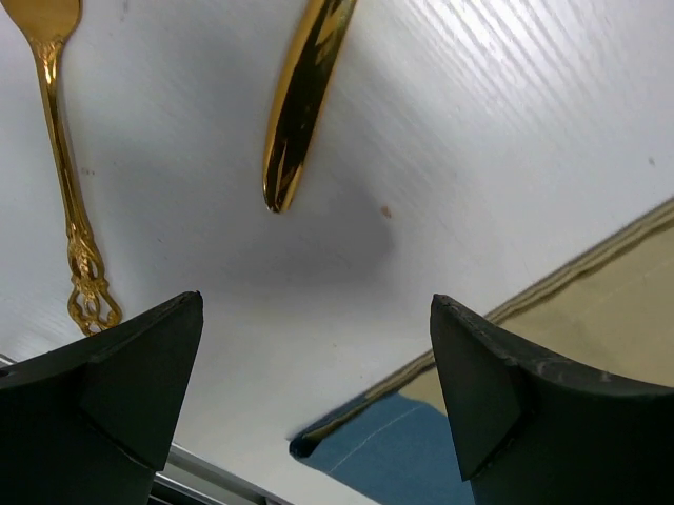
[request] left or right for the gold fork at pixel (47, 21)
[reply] left
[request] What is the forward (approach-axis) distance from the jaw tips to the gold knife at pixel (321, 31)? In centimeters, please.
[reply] 5.8
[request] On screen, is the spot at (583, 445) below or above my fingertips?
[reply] below
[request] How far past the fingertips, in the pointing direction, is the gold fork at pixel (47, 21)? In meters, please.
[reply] 0.062
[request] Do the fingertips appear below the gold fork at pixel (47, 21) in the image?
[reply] yes
